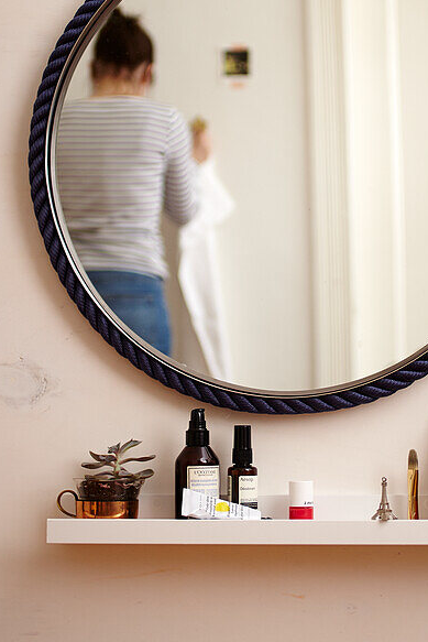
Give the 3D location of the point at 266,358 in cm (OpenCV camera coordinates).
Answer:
(6, 4, 118)

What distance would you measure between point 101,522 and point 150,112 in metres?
0.49

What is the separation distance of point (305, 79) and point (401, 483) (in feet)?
1.66

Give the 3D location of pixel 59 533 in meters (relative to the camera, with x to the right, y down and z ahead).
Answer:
(-0.17, 0.24, 1.13)

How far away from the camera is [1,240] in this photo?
1251 millimetres

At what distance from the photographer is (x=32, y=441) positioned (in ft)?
4.06

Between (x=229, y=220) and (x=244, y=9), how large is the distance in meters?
0.27

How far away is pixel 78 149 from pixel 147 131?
90mm

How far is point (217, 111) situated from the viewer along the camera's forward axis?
1185mm

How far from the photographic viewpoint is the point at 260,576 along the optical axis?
1.20 m

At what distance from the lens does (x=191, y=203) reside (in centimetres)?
119

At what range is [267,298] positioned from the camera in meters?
1.18

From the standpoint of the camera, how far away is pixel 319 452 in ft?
3.90

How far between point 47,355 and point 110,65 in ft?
1.22

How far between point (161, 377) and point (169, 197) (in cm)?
22

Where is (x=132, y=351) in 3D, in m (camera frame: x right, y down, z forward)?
(-0.10, 0.04, 1.19)

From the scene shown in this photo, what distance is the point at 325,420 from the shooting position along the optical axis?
1.19m

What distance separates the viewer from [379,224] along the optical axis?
117 centimetres
